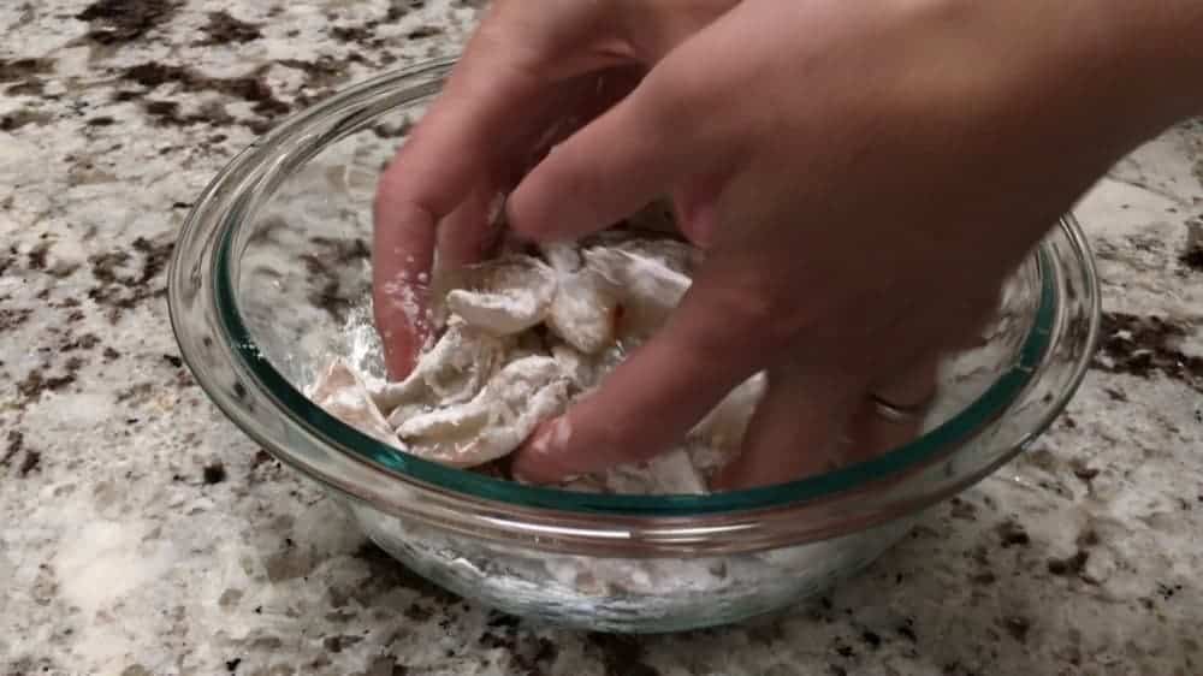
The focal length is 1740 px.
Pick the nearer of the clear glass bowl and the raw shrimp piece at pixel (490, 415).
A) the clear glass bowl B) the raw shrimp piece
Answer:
A
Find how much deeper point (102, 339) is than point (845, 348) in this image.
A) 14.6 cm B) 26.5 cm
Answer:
A
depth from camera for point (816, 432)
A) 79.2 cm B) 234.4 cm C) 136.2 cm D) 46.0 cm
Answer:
D
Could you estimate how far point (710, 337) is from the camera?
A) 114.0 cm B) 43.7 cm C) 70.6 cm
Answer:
B
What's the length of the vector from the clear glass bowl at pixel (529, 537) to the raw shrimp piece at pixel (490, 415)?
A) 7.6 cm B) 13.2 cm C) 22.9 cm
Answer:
A
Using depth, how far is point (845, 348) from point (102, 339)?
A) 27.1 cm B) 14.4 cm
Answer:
A
